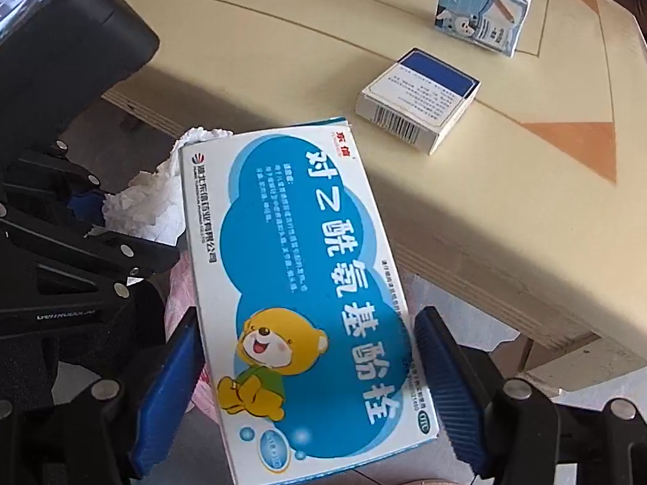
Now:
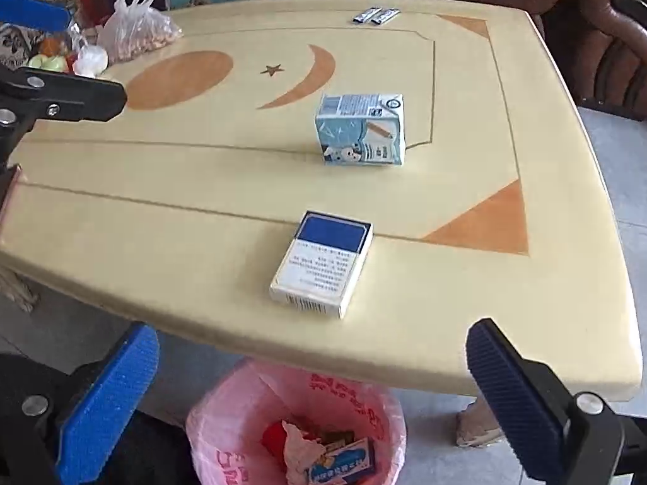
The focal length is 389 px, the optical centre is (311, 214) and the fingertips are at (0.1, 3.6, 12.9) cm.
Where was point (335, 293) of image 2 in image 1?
[434, 121]
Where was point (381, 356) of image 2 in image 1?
[461, 212]
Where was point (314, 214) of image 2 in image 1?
[421, 52]
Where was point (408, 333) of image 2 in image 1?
[495, 199]
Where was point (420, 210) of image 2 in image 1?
[522, 101]
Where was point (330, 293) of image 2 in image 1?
[429, 119]
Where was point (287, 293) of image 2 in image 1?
[379, 104]
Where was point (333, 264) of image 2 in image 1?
[436, 96]
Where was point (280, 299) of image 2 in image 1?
[366, 113]
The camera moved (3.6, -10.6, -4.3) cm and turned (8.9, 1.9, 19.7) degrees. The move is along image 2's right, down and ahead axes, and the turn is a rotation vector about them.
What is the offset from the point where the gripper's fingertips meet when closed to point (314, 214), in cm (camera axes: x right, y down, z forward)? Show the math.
Same point in image 1: (421, 52)
Lens distortion: too large to triangulate
Estimated depth ≈ 34.9 cm
Right of the camera = (x − centre x) × depth / focal length = (314 − 311) × 34.9 / 389 = 0.3 cm
Down from the camera = (y − centre y) × depth / focal length = (214 − 214) × 34.9 / 389 = 0.0 cm
From the fingertips = (right, down, depth) − fingertips = (0.3, 0.0, 34.9) − (0.1, 3.6, 12.9) = (0.2, -3.6, 22.0) cm
Is that point where the fingertips would close? no
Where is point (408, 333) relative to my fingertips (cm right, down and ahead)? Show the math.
Same point in image 1: (495, 199)
Lens distortion: too large to triangulate
Estimated depth ≈ 28.8 cm
Right of the camera ≈ 7.7 cm
Down from the camera ≈ 9.3 cm
From the fingertips = (right, down, depth) − fingertips = (7.7, 9.3, 28.8) − (0.1, 3.6, 12.9) = (7.6, 5.7, 15.9) cm
Is that point where the fingertips would close? no
